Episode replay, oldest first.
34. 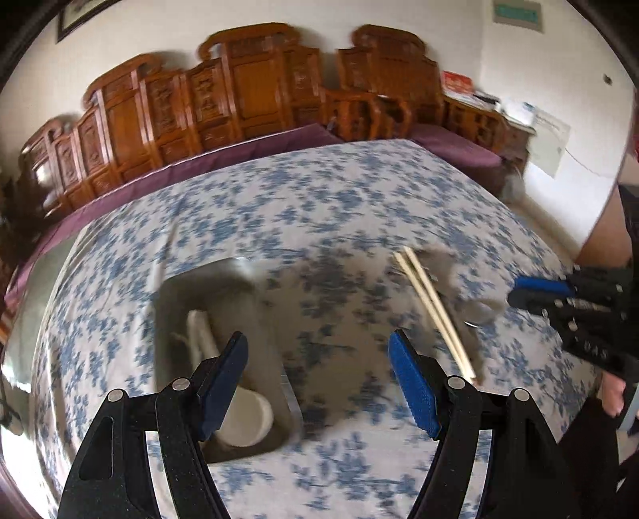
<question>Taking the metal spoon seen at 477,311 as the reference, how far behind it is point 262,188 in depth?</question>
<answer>About 0.213 metres.</answer>
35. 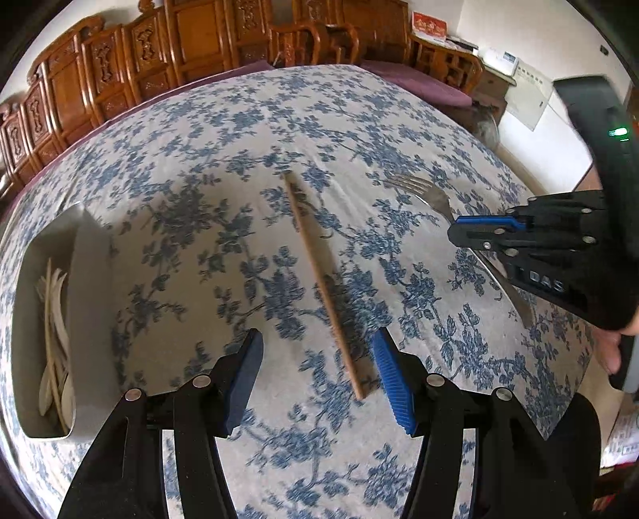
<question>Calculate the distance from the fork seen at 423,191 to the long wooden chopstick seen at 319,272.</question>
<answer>About 0.100 metres.</answer>
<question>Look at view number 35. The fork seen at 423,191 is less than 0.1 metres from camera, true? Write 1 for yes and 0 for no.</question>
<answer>0</answer>
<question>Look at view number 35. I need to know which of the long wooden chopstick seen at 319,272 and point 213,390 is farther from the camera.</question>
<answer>The long wooden chopstick seen at 319,272.</answer>
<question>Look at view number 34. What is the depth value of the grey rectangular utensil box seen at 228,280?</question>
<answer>About 0.285 metres.</answer>
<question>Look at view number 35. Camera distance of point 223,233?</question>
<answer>About 0.193 metres.</answer>
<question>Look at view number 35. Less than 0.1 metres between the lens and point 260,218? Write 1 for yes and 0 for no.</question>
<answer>0</answer>
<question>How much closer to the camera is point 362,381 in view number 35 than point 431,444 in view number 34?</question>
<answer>0.030 metres.</answer>
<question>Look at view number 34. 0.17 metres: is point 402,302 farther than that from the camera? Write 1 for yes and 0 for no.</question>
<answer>1</answer>
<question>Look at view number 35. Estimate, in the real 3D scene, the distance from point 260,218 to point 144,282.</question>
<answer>About 0.115 metres.</answer>
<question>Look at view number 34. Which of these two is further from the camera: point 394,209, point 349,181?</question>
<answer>Point 349,181.</answer>
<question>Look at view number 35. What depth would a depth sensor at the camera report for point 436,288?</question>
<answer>About 0.176 metres.</answer>
